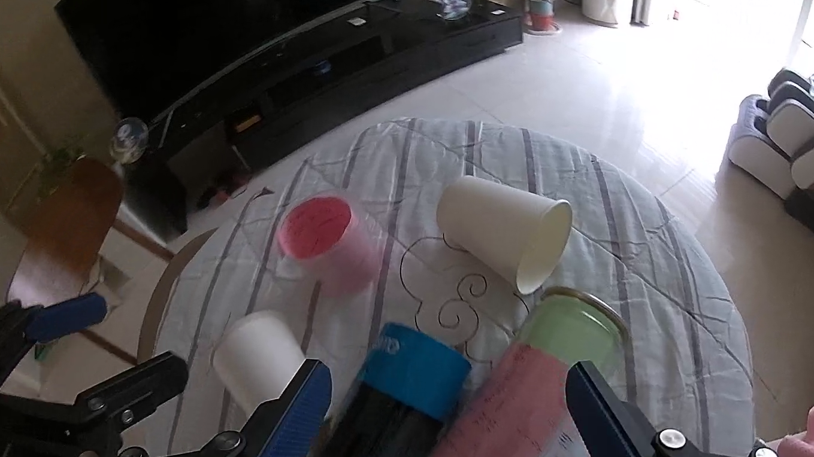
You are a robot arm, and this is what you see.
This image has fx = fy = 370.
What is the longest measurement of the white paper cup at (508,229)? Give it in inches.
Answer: Looks like 4.0in.
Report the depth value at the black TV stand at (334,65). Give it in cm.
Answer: Roughly 142.2cm from the viewpoint.
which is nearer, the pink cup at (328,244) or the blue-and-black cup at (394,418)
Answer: The blue-and-black cup is closest.
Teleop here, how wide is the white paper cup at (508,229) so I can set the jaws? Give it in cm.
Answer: I'd estimate 6.0cm.
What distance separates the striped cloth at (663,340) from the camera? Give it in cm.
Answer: The camera is 23.8cm from the striped cloth at (663,340).
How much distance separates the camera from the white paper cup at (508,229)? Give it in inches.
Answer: I'd estimate 9.4in.
